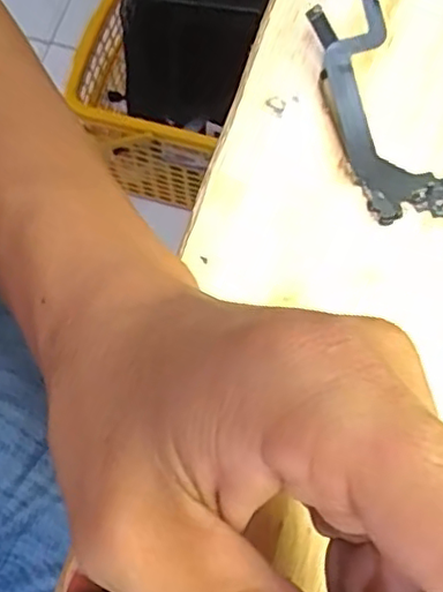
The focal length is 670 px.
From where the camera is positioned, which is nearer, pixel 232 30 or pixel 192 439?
pixel 192 439

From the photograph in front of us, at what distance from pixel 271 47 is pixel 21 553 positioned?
0.255 metres

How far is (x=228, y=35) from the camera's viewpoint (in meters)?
0.845

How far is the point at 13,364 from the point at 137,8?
2.164 feet

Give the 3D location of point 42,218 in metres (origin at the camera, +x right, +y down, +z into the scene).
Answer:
(-0.047, -0.019, 0.183)

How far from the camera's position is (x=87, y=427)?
0.434 feet

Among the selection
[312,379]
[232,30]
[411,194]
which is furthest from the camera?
[232,30]

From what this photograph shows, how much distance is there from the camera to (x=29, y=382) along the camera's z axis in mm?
328

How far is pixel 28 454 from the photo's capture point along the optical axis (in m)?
0.316

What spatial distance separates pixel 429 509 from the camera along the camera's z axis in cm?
9.1

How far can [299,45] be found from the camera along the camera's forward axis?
0.839ft

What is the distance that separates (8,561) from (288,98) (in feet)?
0.826

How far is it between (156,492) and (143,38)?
847 mm

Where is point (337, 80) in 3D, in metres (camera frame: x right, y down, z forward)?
(0.040, -0.073, 0.246)

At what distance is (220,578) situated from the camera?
0.380 feet

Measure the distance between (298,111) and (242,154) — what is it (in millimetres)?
25

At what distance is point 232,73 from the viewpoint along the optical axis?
86.1 centimetres

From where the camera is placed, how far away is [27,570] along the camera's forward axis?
324mm

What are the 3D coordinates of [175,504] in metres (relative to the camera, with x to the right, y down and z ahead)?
(-0.008, 0.038, 0.119)

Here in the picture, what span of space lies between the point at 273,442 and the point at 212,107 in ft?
2.742

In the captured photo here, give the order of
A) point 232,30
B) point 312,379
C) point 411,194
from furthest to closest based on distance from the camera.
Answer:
point 232,30 → point 411,194 → point 312,379

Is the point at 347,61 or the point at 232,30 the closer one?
the point at 347,61

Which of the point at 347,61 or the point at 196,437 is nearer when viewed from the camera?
the point at 196,437
